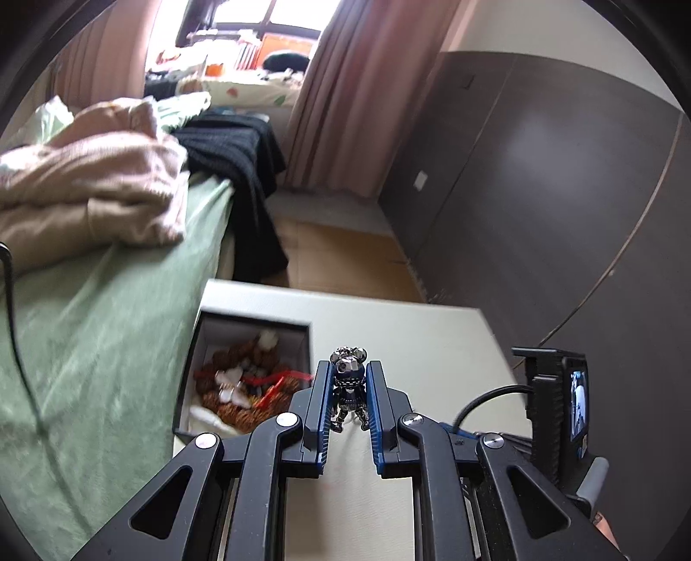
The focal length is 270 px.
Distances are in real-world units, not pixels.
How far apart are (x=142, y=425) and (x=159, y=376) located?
0.183 ft

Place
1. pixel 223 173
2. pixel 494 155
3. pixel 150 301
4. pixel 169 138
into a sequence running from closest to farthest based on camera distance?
pixel 150 301, pixel 169 138, pixel 223 173, pixel 494 155

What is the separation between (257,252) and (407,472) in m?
0.805

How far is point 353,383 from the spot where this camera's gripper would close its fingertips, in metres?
0.016

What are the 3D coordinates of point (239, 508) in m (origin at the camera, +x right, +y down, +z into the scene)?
(-0.024, 0.047, 0.043)

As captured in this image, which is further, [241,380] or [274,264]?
[274,264]

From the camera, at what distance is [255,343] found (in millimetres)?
225

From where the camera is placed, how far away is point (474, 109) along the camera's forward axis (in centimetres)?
83.2

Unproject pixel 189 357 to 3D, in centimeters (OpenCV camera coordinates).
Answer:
(-12.8, 4.7, 18.5)

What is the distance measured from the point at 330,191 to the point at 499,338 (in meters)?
1.360

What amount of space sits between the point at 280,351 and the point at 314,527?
16.6cm

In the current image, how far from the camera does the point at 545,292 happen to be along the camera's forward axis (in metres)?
0.593

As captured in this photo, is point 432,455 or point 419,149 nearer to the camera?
point 432,455

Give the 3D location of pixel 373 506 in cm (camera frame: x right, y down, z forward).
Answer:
(2.4, 18.7, 18.6)

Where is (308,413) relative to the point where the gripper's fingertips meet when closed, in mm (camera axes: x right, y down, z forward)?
(-13, 4, -47)

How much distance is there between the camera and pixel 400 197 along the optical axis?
1.439 metres

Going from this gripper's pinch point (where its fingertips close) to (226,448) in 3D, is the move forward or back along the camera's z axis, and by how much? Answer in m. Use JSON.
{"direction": "back", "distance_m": 0.063}

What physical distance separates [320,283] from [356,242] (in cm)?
39.2

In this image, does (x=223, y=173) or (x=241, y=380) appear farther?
(x=223, y=173)

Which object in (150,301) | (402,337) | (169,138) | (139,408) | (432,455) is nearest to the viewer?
(432,455)

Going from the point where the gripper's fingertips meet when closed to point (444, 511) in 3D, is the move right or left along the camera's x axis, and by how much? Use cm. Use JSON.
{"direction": "right", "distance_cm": 2.2}

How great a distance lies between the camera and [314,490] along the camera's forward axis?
0.607 ft

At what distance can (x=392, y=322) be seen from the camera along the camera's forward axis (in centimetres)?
35.7

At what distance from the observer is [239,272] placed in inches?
31.18

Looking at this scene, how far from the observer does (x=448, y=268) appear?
102.9 cm

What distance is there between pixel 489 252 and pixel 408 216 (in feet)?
2.046

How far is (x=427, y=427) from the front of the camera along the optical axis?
7.4cm
